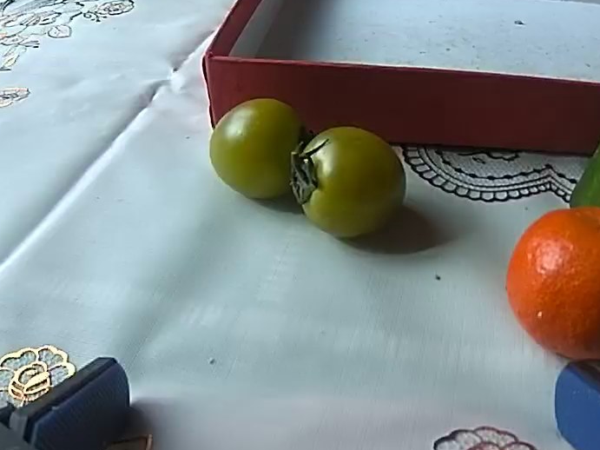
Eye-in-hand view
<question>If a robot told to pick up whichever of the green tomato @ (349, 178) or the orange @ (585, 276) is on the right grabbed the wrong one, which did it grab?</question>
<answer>The green tomato.</answer>
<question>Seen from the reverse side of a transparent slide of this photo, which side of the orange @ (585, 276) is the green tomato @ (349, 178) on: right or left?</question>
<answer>Right.</answer>
